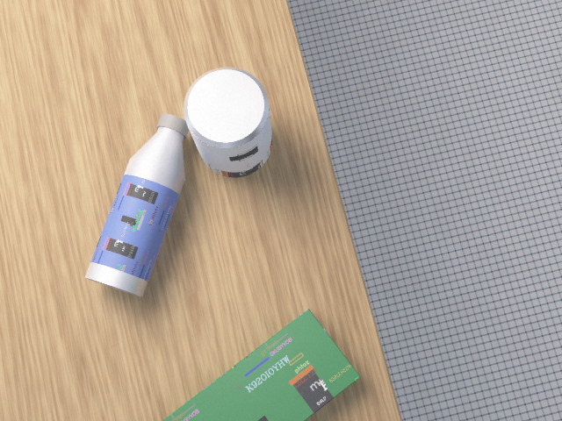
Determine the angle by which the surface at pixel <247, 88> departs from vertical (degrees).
90 deg.
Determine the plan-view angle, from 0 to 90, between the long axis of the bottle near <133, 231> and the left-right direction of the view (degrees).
72 deg.
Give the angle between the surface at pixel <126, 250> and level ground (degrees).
13 deg.
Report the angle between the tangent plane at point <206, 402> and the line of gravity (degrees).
90 deg.
